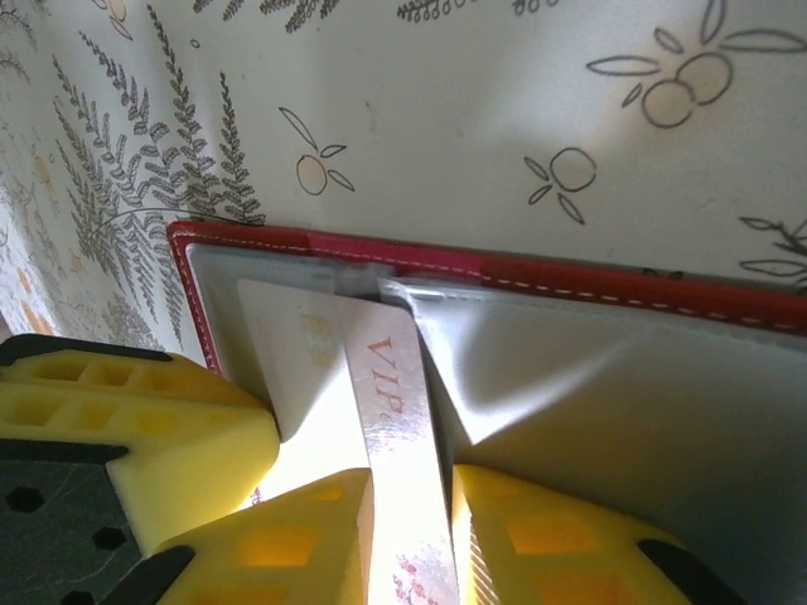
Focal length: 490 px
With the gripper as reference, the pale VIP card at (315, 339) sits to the left.
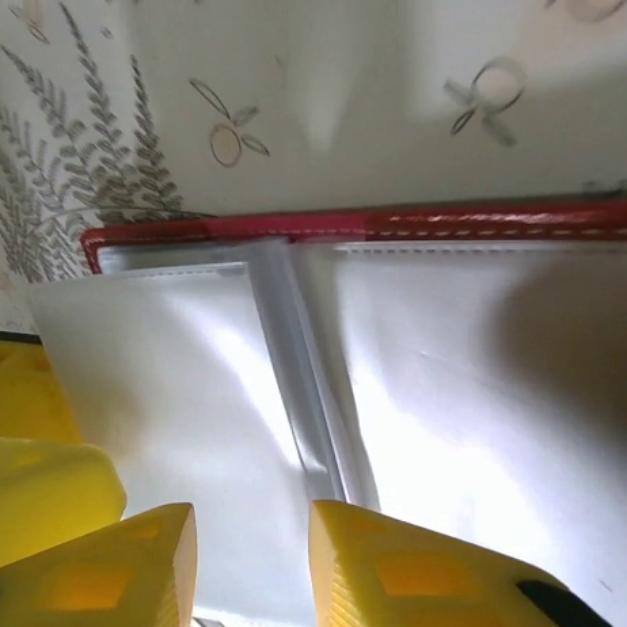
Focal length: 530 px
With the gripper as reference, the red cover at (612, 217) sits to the right.
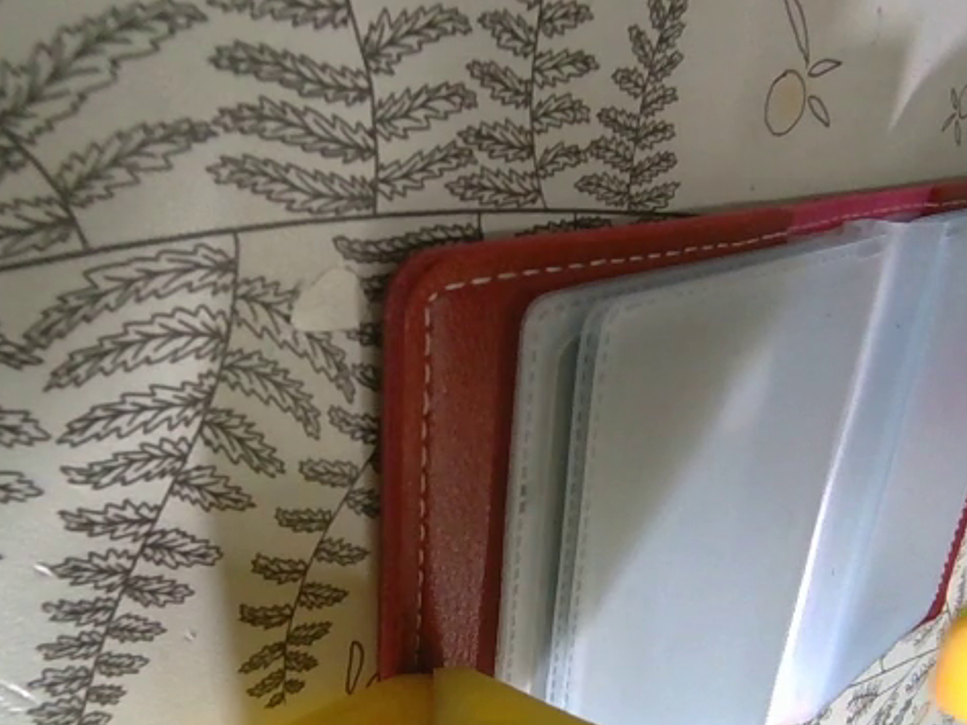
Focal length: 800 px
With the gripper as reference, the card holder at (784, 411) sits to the right.
